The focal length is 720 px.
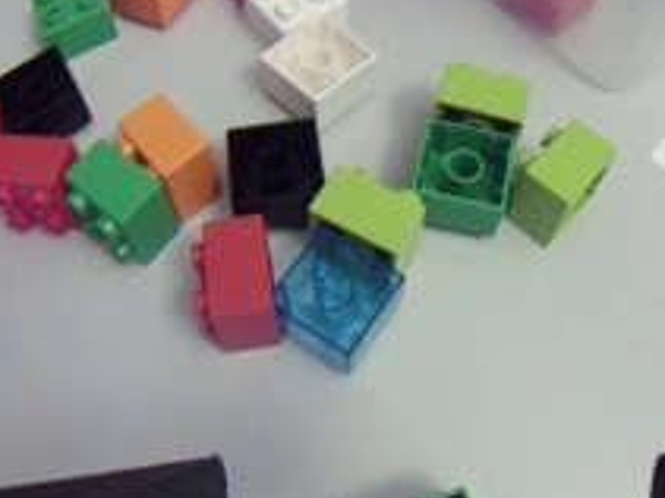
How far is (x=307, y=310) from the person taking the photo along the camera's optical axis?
0.752 ft

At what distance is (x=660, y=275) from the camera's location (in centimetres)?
24.2

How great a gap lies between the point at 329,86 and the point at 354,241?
0.069m

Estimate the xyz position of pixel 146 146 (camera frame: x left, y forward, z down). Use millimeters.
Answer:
(63, 233, -34)

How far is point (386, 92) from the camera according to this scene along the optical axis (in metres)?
0.280

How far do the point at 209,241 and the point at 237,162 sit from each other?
0.042m

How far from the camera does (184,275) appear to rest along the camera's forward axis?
9.68 inches

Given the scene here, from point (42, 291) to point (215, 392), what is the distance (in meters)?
0.076

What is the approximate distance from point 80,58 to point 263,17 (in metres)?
0.085

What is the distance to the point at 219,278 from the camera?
0.691ft

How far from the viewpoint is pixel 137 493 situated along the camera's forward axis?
7.9 centimetres

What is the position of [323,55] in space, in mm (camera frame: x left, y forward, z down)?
(5, 265, -73)

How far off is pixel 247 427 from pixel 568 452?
0.338ft

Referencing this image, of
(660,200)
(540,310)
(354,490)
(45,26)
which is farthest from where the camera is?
(45,26)

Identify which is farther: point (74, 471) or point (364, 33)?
point (364, 33)

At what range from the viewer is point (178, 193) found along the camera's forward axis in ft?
0.786

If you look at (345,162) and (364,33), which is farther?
(364,33)

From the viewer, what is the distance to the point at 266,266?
212 millimetres

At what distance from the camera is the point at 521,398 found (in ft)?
0.731

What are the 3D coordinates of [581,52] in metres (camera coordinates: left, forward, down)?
(-0.102, 0.280, -0.084)

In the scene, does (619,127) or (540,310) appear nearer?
(540,310)

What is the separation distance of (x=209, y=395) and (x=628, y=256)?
15.5 centimetres

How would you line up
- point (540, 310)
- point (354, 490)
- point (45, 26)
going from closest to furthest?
point (354, 490) < point (540, 310) < point (45, 26)
